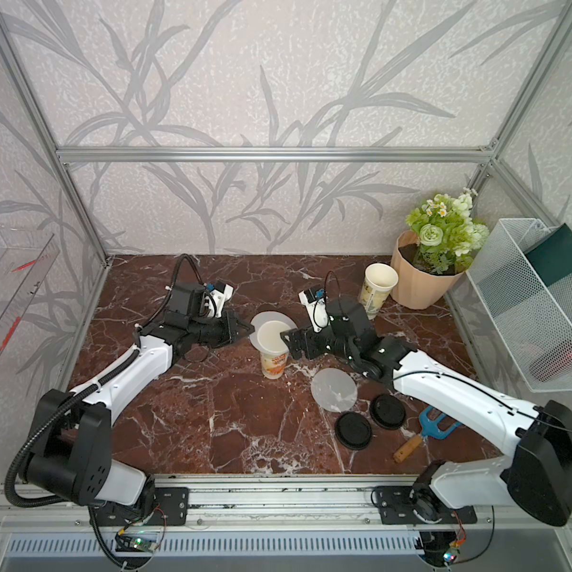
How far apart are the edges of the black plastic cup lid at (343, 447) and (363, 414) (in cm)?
9.3
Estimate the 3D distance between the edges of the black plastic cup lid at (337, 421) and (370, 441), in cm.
8.5
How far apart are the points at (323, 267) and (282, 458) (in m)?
0.63
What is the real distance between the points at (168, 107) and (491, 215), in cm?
93.6
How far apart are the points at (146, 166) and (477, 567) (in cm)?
121.2
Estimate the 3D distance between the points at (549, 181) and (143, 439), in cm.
113.1
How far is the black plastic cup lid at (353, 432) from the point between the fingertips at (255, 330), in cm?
34.0
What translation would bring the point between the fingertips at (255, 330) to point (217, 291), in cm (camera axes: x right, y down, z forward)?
-8.5, -9.0, -3.7
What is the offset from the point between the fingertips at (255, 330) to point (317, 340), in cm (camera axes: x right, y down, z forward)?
12.7, 0.7, -10.9
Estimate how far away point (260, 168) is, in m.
1.02
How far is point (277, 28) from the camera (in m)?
0.76
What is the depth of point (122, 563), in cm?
68.7
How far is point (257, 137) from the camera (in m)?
0.95
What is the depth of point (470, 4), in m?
0.73
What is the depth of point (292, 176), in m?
1.05
